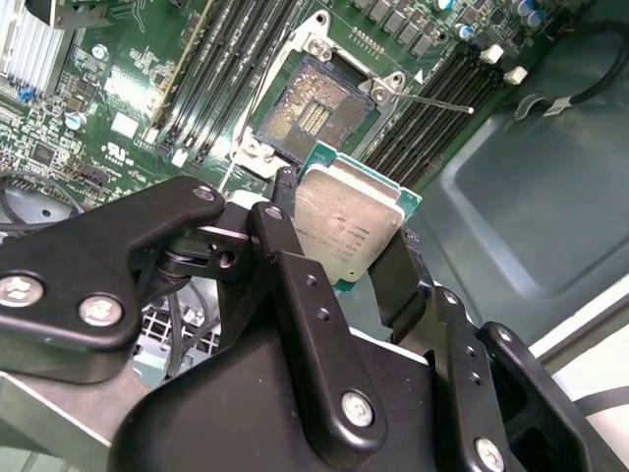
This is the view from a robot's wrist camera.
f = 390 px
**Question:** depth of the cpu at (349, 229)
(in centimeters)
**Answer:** Somewhere near 14.9 cm.

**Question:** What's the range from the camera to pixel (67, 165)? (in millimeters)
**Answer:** Depth: 249 mm.

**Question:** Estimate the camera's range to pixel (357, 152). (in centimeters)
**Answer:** 25.2 cm or so.

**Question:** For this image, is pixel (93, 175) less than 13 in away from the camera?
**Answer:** Yes.

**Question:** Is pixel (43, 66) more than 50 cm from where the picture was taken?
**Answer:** No.

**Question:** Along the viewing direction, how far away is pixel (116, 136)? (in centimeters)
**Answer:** About 24.1 cm.

